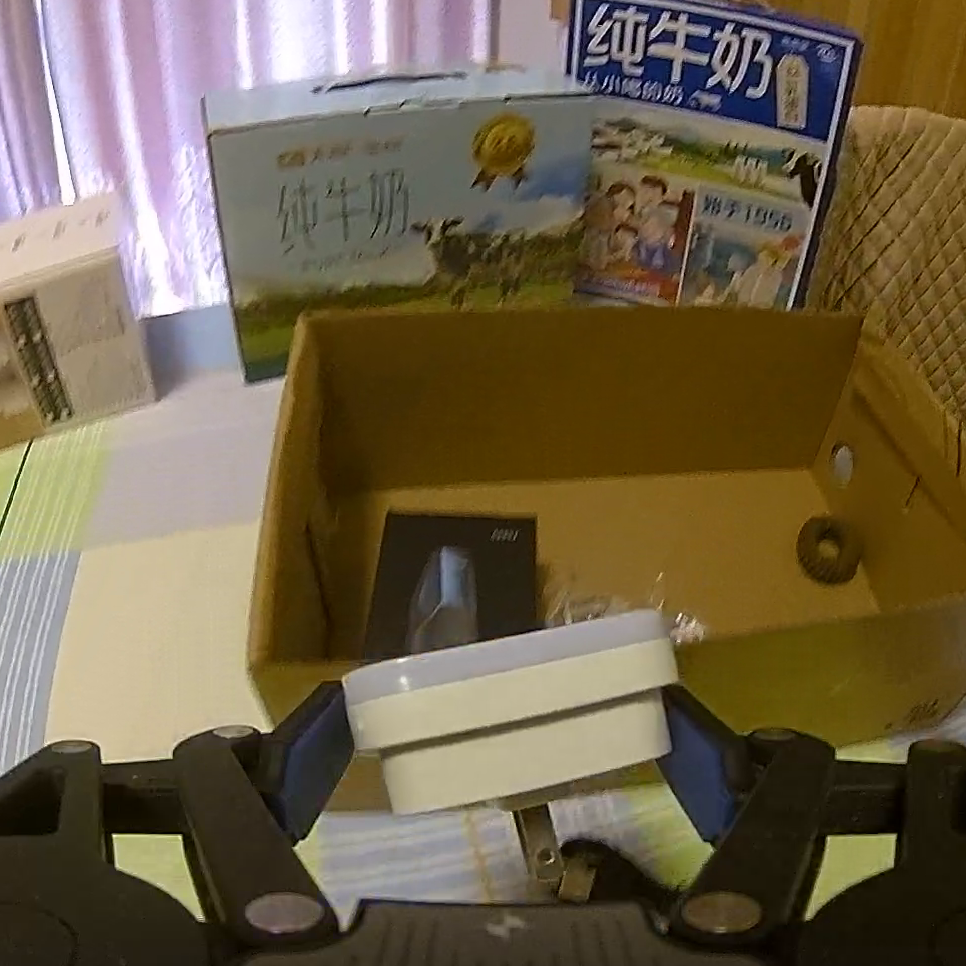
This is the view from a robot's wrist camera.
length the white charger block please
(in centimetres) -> 5.3 cm
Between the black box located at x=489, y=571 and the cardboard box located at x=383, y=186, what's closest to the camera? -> The black box
